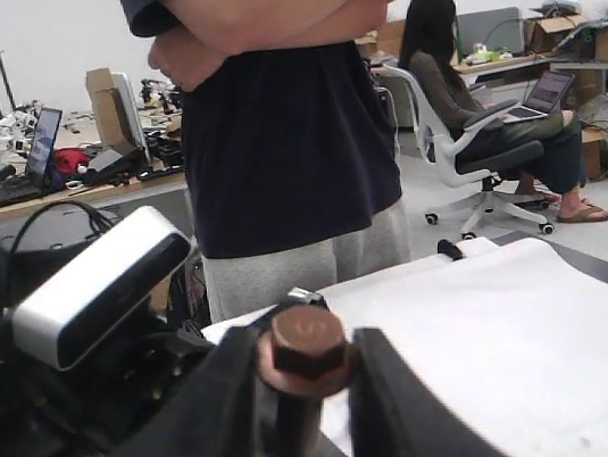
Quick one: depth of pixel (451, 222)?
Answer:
120.0 inches.
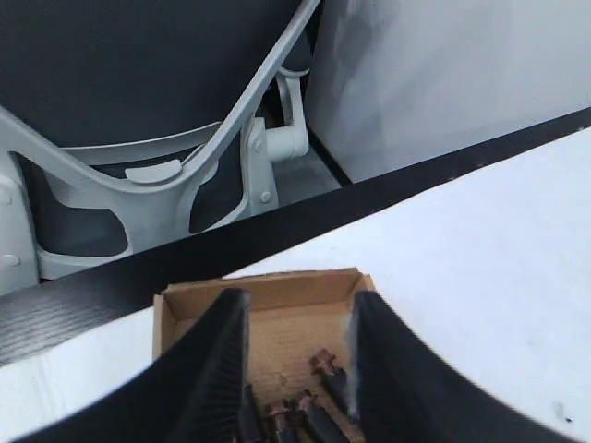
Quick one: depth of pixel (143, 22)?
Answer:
17.7 inches.
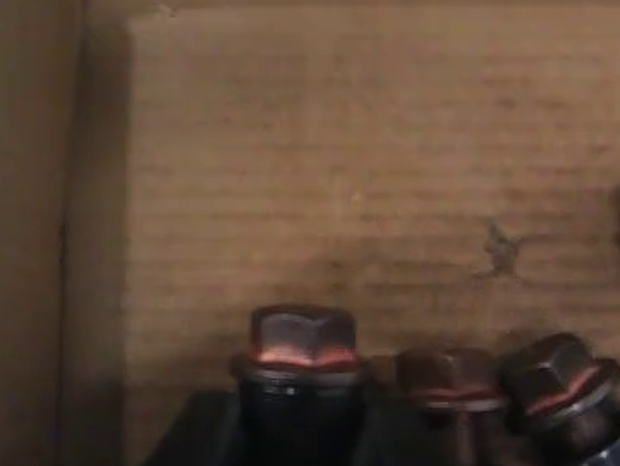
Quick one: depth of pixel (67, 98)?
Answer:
5.6 inches.
